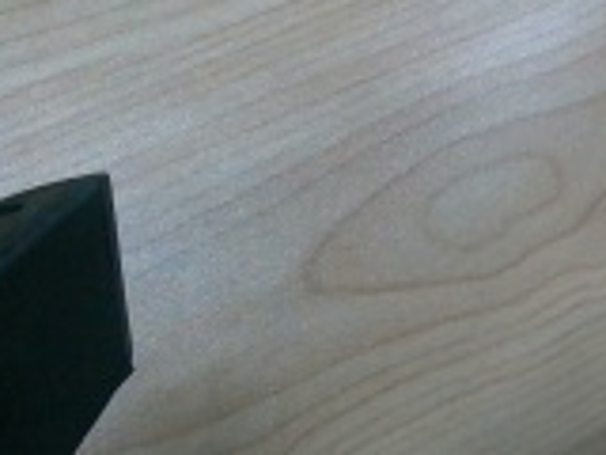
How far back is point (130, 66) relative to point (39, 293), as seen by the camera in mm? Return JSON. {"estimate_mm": 56}
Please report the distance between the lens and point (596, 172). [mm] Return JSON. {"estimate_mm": 129}
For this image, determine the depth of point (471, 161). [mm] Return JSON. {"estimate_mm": 129}
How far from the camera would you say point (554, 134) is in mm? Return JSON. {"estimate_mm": 131}
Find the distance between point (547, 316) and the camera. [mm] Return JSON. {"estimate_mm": 120}
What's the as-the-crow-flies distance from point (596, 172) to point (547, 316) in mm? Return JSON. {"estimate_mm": 27}
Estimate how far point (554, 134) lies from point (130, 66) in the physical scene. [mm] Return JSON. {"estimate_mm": 69}
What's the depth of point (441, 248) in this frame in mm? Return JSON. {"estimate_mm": 124}
